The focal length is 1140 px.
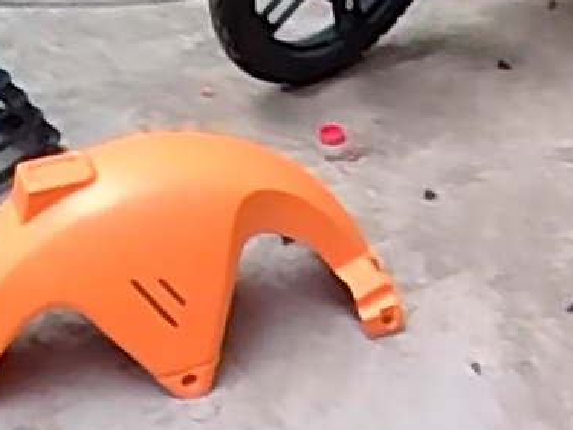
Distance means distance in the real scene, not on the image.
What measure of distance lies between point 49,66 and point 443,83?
58.3cm

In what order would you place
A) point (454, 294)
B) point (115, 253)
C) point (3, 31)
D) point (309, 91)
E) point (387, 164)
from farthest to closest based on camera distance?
point (3, 31), point (309, 91), point (387, 164), point (454, 294), point (115, 253)

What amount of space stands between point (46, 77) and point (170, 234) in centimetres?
74.9

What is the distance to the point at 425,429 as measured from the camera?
0.950m

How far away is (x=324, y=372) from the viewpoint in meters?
1.029

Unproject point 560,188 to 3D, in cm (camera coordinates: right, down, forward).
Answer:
(30.3, -2.8, 128.1)

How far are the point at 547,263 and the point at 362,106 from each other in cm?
39.3

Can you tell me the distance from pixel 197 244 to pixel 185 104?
57.5 cm

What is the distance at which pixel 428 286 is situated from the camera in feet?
3.731

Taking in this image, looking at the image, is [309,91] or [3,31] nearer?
[309,91]

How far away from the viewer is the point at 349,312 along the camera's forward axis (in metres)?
1.088

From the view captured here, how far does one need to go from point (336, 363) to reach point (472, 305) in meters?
0.158

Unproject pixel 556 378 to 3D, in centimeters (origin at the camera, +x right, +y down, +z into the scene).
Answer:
(23.7, 14.3, 100.4)

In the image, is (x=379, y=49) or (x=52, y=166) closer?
(x=52, y=166)

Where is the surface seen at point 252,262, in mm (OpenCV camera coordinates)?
(-35, 50, 1191)

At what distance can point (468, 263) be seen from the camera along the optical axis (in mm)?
1167

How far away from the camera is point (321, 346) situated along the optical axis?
41.93 inches

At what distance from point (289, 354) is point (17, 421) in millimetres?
257

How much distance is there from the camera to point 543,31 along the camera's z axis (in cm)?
168.3

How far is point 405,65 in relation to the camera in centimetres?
157.5

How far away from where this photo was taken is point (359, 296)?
1065 mm

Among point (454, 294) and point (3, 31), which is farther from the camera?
point (3, 31)

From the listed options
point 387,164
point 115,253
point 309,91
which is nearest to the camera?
point 115,253
